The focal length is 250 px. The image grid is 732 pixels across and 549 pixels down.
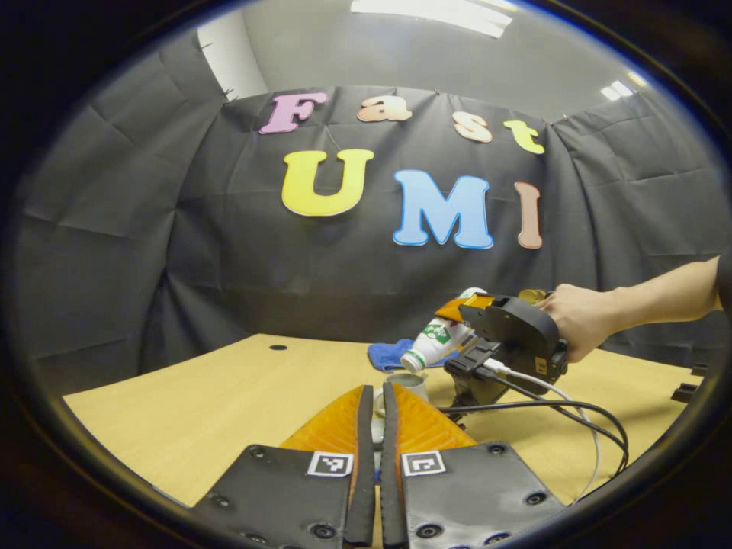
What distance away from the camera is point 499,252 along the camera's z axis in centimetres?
81.9

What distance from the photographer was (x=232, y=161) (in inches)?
31.75

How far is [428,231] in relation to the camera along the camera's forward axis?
32.54 inches

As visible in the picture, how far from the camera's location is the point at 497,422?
279mm

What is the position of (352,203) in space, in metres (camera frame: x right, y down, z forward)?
(-0.049, -0.281, 0.836)

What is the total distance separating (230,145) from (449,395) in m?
1.245

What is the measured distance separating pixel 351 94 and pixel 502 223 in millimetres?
1013

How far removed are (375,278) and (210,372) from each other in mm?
598

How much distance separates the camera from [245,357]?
1.861 feet

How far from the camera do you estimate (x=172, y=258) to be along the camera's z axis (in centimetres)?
72.8

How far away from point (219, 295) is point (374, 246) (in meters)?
0.611

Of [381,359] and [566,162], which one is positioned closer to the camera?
[381,359]

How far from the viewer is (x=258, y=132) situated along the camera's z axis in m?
0.840

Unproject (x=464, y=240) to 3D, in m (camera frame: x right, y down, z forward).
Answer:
(0.349, -0.139, 0.820)

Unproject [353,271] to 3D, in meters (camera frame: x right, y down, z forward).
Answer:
(-0.043, -0.010, 0.828)

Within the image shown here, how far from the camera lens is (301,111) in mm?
882

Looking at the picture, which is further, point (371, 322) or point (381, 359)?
point (371, 322)

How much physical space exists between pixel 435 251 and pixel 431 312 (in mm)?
239

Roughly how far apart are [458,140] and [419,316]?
85.3cm

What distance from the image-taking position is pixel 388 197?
839 millimetres

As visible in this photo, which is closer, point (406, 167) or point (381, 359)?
point (381, 359)
